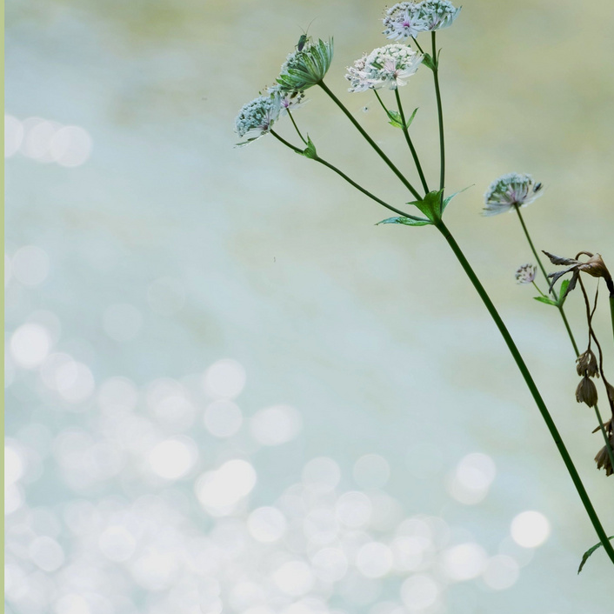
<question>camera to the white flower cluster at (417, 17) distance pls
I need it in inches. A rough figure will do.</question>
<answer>It's about 17 in away.</answer>
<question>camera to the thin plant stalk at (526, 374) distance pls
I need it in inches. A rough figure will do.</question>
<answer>It's about 15 in away.</answer>
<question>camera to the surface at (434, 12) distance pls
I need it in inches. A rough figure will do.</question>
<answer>It's about 17 in away.</answer>
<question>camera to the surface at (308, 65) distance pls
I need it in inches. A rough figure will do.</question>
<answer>It's about 17 in away.</answer>
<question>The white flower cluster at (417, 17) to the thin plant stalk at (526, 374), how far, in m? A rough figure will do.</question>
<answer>Just about 0.14 m.</answer>
